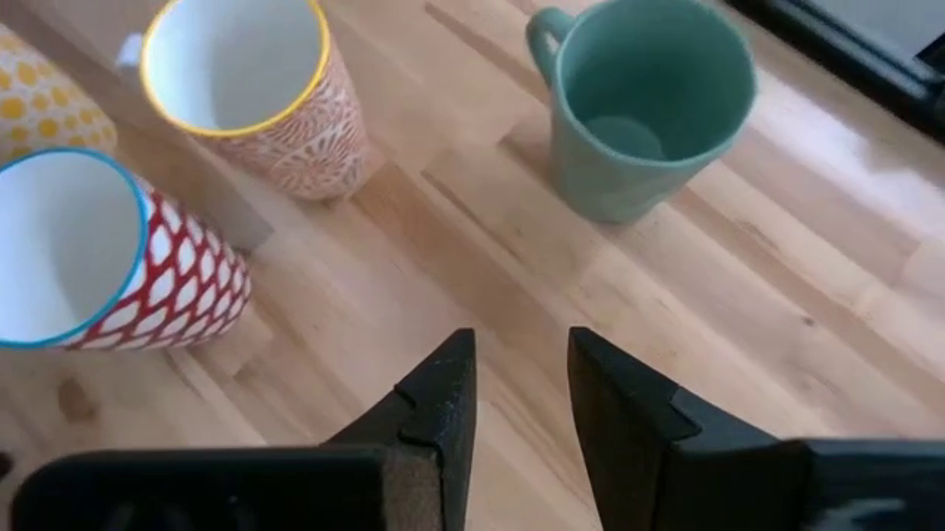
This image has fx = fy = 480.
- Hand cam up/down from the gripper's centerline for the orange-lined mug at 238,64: Up
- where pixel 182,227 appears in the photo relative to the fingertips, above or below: Above
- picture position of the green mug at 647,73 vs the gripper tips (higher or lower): Higher
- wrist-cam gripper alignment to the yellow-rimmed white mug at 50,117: 253 mm left / 40 mm up
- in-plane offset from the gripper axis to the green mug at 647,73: 78 mm right / 63 mm up
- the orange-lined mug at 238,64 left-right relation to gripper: Left
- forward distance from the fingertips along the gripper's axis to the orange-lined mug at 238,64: 153 mm
